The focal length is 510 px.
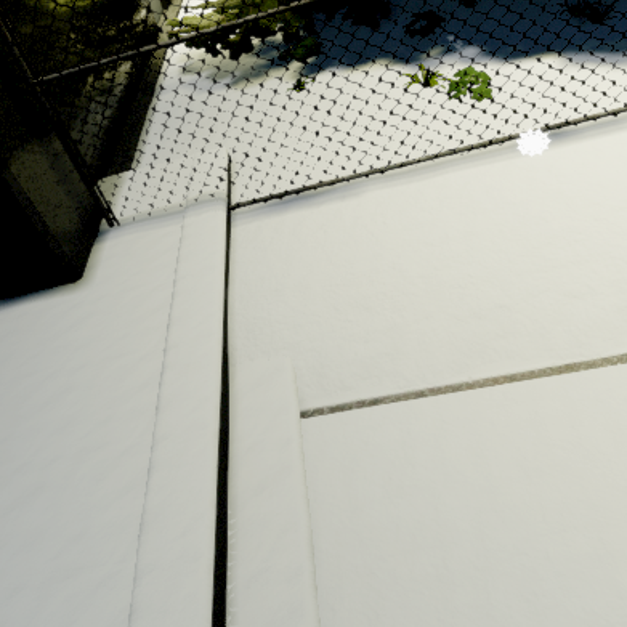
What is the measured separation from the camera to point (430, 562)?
7.75 ft

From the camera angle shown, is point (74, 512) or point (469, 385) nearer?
point (74, 512)

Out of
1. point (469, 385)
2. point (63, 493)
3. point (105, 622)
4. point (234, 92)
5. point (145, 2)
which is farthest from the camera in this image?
point (145, 2)

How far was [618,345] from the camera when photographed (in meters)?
2.98

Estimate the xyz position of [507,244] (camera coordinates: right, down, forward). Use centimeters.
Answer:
(124, -46, 345)

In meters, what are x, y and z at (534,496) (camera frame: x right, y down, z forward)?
(0.99, 0.82, 2.48)

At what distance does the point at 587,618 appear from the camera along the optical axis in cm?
215

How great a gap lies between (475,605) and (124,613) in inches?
57.1

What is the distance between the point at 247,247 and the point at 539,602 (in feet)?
9.13

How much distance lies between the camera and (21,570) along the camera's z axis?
7.71ft

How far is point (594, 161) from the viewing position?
12.7ft

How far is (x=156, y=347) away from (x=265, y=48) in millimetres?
5508

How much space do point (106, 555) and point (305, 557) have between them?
911 mm

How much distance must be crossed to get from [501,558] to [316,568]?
80cm

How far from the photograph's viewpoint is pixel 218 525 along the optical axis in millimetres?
2436

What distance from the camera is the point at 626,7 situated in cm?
553

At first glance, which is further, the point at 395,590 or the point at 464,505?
the point at 464,505

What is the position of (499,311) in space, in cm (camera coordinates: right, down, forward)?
(108, -2, 317)

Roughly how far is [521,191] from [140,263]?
9.39ft

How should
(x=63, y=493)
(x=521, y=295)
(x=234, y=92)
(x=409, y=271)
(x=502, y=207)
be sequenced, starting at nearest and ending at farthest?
(x=63, y=493), (x=521, y=295), (x=409, y=271), (x=502, y=207), (x=234, y=92)

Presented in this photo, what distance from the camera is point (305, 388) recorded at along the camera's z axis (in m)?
3.11

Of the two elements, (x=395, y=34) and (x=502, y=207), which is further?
(x=395, y=34)

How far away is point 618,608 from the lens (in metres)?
2.16
